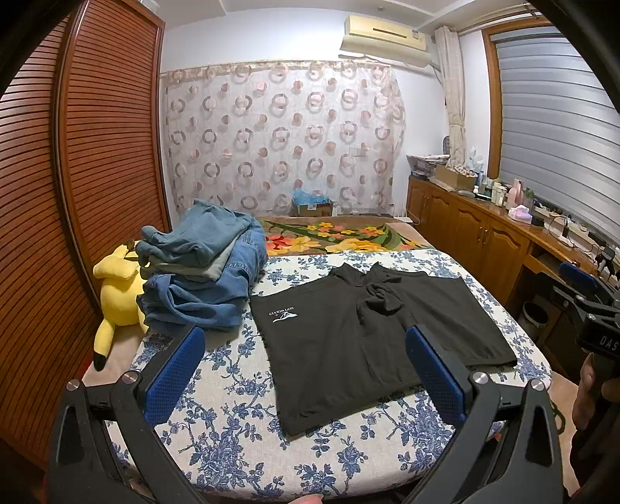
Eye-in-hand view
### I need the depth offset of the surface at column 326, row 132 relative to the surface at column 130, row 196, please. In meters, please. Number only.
1.08

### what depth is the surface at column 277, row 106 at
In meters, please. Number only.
1.78

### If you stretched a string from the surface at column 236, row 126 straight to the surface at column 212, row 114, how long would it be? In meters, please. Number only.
0.26

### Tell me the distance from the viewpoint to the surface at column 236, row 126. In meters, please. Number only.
1.83

